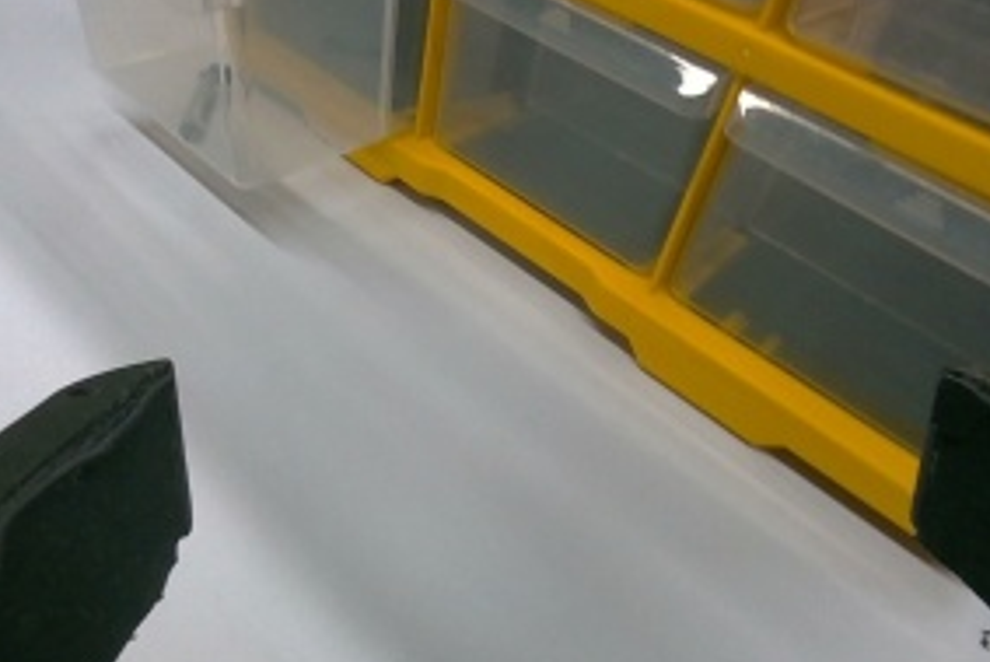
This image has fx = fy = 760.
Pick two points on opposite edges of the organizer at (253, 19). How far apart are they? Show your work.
Real span ≈ 13.6 cm
Edge pixels: (92, 54), (421, 54)
Apparent span = 421 - 92 = 329 px
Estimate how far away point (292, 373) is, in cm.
25.1
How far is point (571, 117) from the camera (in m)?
0.27
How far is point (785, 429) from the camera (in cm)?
24.5
